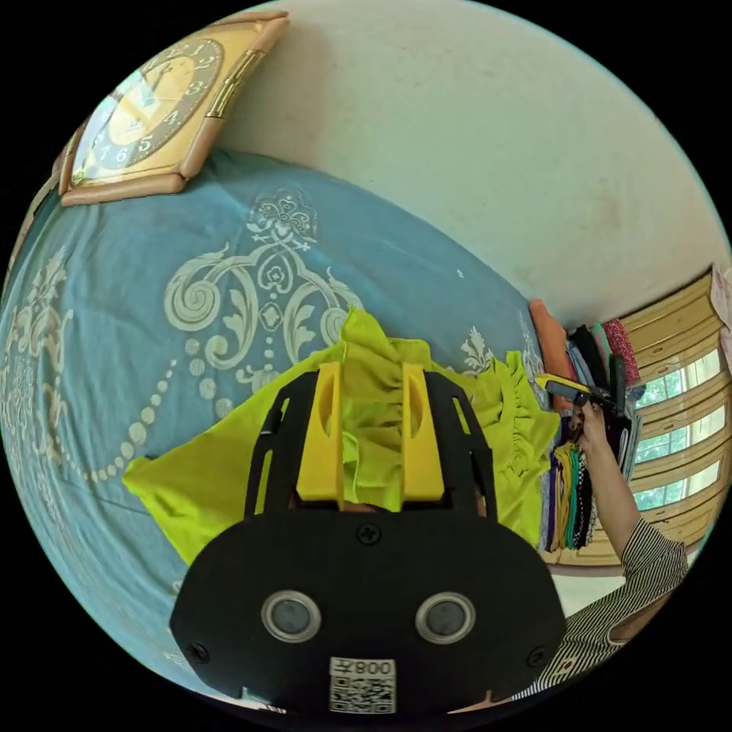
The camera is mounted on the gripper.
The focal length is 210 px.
How far into the scene is the lime green shirt @ 206,473, counting from the camera? Use cm. Digits only. -> 12.7
Find the distance between the spot at 363,181 and the camera. Use cm. Digits only. -> 31.1
What's the distance from my viewpoint to the spot at 254,364? Use cm. Digits only. -> 17.4
The spot at 391,290 — depth? Use cm. Digits only. -> 27.7
Work out how far the spot at 451,216 is from the camera's viewpoint. Use cm. Digits only. -> 38.6
Would you say the spot at 523,214 lies more than 20 centimetres from where the camera is? Yes or no? -> yes
